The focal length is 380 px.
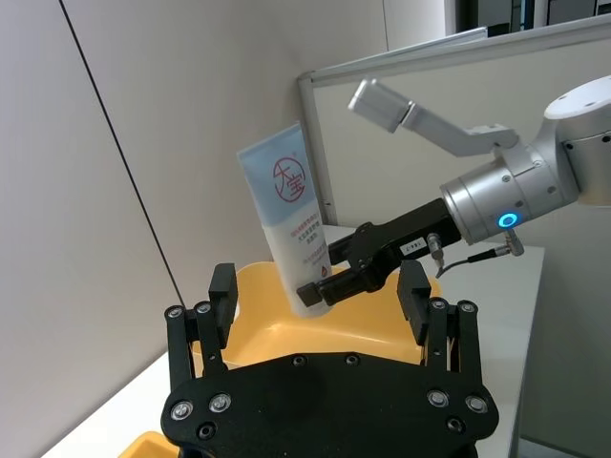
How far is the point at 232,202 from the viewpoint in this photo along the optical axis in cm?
70.3

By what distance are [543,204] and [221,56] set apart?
54.2 cm

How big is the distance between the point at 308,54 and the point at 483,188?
2.152 feet

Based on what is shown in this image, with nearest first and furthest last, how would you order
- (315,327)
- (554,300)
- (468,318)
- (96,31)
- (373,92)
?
(468,318) < (373,92) < (96,31) < (315,327) < (554,300)

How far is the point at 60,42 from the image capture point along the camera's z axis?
431mm

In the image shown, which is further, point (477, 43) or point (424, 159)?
point (424, 159)

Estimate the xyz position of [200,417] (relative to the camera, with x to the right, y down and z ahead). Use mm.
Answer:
(-31, 56, 111)

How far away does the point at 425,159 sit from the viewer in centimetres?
73.3

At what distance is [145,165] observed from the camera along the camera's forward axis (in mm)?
562

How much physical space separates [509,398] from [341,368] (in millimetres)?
414

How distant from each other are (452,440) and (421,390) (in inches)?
0.65

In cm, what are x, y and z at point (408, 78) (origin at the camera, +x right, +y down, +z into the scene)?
(18.9, -27.7, 68.3)

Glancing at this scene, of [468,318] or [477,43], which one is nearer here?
[468,318]

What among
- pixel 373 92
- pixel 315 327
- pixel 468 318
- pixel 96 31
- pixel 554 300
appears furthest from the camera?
pixel 554 300

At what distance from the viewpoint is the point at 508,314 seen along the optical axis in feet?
1.861

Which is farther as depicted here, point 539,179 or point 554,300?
point 554,300

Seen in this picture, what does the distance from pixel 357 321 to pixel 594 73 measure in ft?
1.613

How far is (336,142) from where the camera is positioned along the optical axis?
827mm

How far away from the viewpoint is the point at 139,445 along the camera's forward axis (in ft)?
1.210

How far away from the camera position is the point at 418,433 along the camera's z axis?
104mm

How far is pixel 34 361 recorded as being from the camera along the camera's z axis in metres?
0.451

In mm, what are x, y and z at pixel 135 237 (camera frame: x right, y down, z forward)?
(-252, 10, 557)

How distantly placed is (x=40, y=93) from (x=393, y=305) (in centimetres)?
49.4
